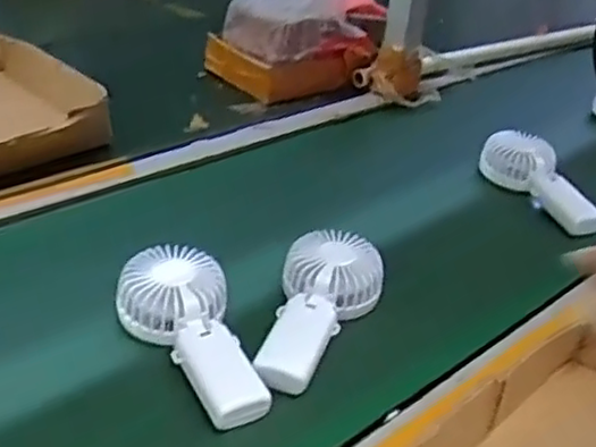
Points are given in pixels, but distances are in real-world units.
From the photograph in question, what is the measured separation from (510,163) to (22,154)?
1.864 ft

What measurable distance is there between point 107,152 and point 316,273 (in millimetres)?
366

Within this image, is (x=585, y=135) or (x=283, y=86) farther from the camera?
(x=585, y=135)

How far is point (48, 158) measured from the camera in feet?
2.716

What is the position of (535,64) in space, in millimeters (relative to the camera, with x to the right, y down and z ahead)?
(450, -302, 1448)

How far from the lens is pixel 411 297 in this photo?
69.3cm

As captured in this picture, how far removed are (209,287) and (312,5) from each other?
0.585m

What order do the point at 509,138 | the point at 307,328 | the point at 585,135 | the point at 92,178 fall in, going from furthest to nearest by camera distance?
the point at 585,135 → the point at 509,138 → the point at 92,178 → the point at 307,328

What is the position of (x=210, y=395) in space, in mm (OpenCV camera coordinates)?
(-62, 123, 554)

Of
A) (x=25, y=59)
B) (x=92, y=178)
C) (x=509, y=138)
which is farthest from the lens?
(x=25, y=59)

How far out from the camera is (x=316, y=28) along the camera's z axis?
1.100 meters

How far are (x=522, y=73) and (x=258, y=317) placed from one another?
1023 mm

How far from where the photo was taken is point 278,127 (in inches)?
41.02

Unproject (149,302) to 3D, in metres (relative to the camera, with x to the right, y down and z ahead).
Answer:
(-0.118, 0.063, 0.619)

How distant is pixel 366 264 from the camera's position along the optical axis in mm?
699

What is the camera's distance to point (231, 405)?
55.0cm

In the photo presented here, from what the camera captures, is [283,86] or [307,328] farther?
[283,86]

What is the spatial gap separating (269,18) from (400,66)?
0.211 metres

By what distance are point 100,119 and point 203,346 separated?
392mm

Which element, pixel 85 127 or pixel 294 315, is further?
pixel 85 127

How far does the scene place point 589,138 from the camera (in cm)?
135.1

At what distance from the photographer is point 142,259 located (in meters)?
0.651

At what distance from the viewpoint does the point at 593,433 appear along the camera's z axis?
1.864 ft
